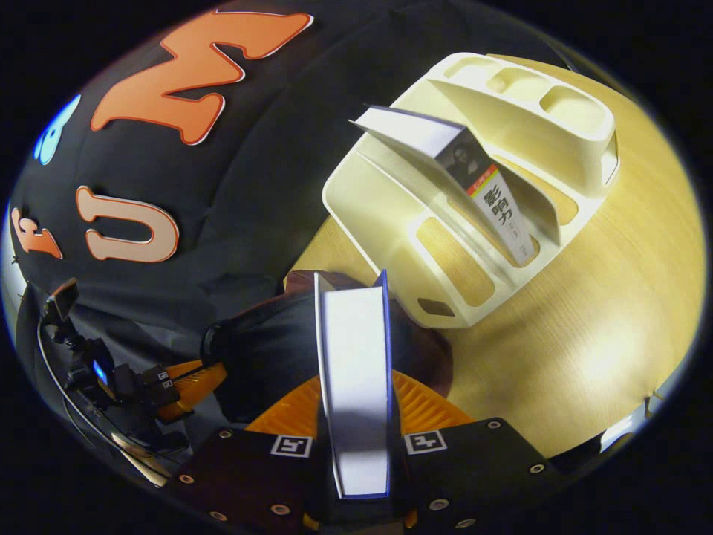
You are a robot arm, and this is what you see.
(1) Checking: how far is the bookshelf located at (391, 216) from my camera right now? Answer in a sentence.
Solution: In camera coordinates, the bookshelf located at (391, 216) has a depth of 37.3 cm.
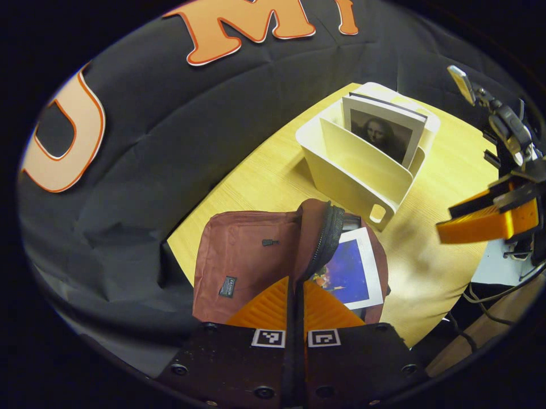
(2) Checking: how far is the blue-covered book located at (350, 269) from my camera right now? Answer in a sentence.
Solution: In camera coordinates, the blue-covered book located at (350, 269) has a depth of 28.6 cm.
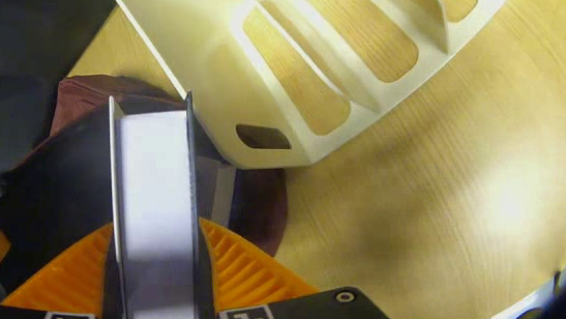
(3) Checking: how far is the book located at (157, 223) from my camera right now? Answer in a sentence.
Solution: In camera coordinates, the book located at (157, 223) has a depth of 11.3 cm.
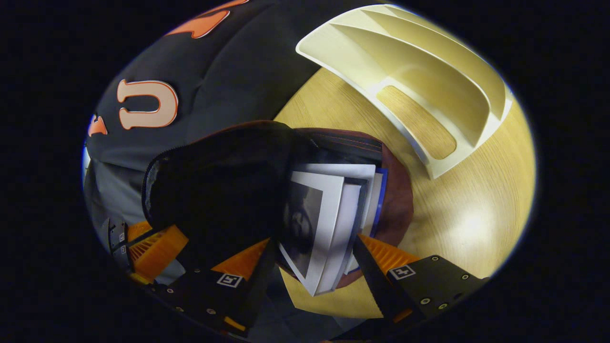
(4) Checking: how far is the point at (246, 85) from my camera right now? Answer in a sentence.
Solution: In camera coordinates, the point at (246, 85) has a depth of 35.3 cm.
